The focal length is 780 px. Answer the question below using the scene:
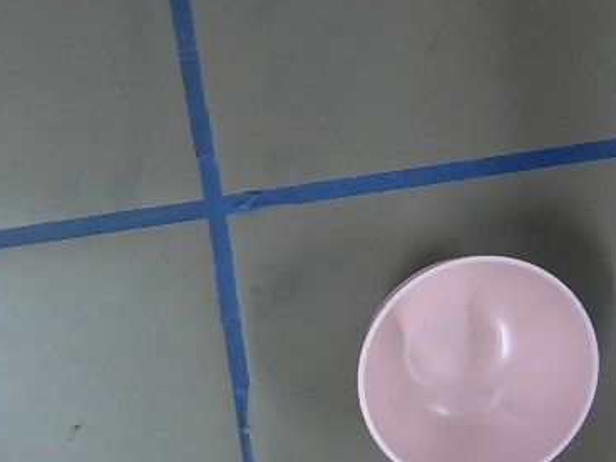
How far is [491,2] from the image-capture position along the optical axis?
0.404 metres

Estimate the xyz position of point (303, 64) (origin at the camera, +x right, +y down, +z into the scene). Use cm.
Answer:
(-0.2, -8.4, 40.2)

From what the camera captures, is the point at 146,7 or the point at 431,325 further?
the point at 431,325

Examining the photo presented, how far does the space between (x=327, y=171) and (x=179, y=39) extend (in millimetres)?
100

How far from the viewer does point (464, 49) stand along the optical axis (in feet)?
1.335

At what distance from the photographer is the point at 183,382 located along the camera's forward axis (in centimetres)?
42.2

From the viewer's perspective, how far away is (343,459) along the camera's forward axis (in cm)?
43.7

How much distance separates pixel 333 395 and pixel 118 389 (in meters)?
0.119

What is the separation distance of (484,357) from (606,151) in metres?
0.129

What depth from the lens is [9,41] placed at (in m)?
0.390

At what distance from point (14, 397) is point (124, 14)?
0.689 feet

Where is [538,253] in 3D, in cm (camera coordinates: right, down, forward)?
(12.7, 1.3, 42.8)

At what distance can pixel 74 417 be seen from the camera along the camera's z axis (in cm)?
42.0

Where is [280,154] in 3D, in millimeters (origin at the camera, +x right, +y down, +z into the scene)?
(-14, -39, 408)

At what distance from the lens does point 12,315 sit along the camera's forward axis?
1.343 feet

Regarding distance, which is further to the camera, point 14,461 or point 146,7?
point 14,461

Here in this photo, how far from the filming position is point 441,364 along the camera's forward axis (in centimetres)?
43.2

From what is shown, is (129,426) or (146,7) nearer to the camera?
(146,7)

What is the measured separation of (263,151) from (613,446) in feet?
0.870

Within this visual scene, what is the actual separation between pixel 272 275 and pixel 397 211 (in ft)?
0.247

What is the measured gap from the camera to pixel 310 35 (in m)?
0.400
